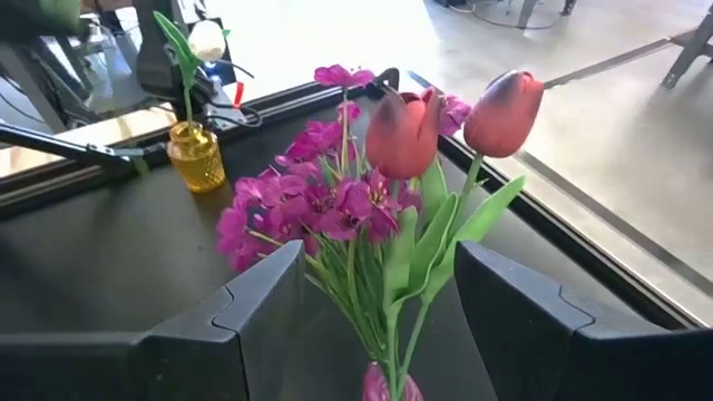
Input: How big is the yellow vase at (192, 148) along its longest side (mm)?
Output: about 109 millimetres
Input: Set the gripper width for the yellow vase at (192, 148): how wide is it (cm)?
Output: about 6.8 centimetres
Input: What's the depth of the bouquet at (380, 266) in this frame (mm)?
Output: about 222 millimetres
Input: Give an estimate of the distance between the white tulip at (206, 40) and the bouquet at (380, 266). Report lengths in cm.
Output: about 29.2 centimetres
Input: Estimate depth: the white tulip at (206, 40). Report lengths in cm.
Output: about 36.0 centimetres
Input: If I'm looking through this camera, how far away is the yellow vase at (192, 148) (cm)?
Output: about 53.2 centimetres
